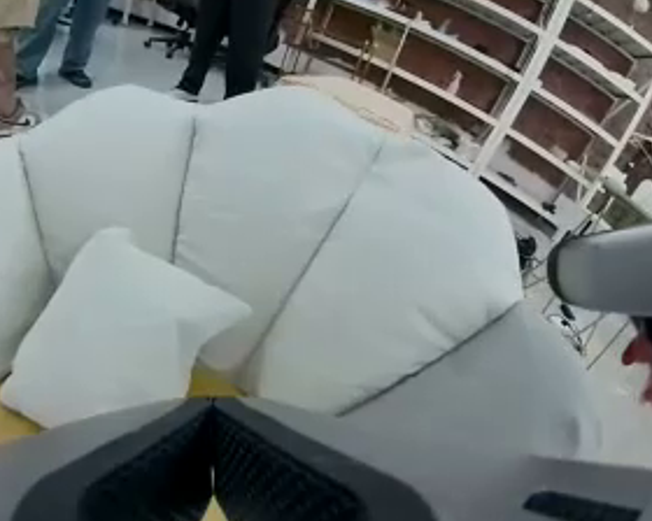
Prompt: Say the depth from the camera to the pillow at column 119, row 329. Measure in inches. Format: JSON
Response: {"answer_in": 11.3}

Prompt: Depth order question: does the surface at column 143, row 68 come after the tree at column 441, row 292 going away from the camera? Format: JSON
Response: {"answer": null}

